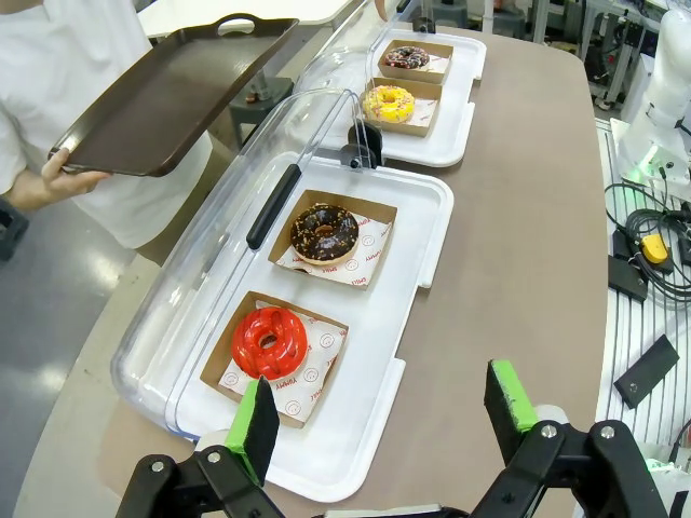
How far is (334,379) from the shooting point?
0.444 m

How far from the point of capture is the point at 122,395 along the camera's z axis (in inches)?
11.82

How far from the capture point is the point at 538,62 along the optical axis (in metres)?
0.760

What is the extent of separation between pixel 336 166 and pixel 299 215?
0.113 metres

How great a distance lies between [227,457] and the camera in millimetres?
92

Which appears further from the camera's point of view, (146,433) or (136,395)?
(146,433)

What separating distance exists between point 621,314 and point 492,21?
6.882 feet

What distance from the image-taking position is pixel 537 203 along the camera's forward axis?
1.809ft

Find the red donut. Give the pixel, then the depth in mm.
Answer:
[269,341], 454 mm

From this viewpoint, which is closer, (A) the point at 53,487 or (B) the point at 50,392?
(A) the point at 53,487

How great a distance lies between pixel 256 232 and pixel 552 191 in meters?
0.481

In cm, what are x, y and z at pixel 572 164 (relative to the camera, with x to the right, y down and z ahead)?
(39.8, -17.4, 58.5)

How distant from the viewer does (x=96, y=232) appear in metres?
1.813

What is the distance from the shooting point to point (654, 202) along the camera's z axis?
0.689 meters

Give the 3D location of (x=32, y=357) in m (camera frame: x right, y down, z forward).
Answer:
(-1.534, 0.460, 1.460)

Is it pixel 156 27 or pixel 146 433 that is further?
pixel 156 27

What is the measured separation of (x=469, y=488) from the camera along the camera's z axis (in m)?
0.368

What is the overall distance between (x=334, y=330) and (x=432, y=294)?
13.5cm
